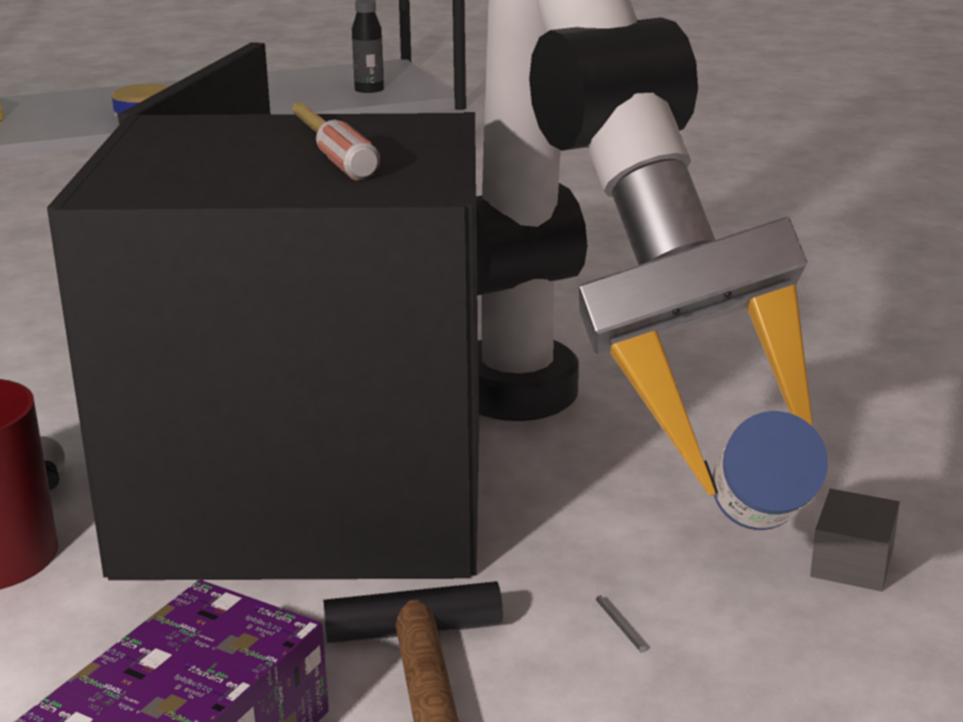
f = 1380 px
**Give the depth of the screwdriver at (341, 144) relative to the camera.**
85 cm

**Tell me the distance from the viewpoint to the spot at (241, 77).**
117 cm

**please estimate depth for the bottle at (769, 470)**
79 cm

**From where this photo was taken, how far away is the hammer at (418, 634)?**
83 cm

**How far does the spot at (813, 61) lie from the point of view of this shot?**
223 cm

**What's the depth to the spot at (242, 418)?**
87 cm

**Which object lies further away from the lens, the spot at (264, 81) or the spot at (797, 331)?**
the spot at (264, 81)

